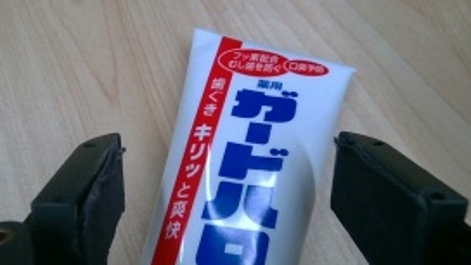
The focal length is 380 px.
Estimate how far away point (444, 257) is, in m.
0.067
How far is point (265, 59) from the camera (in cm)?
13.1
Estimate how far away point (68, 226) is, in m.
0.065
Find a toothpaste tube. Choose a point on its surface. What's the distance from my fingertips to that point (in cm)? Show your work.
Where the fingertips would meet: at (226, 160), depth ~ 11.2 cm
Toothpaste tube: at (262, 96), depth ~ 12.3 cm
Forward = object depth - fingertip depth = 12.3 - 11.2 = 1.1 cm
Right of the fingertips ~ 1.3 cm
Down from the fingertips ~ -2.0 cm
Distance = sqrt(forward**2 + right**2 + down**2) = sqrt(1.1**2 + 1.3**2 + (-2.0)**2) = 2.6 cm
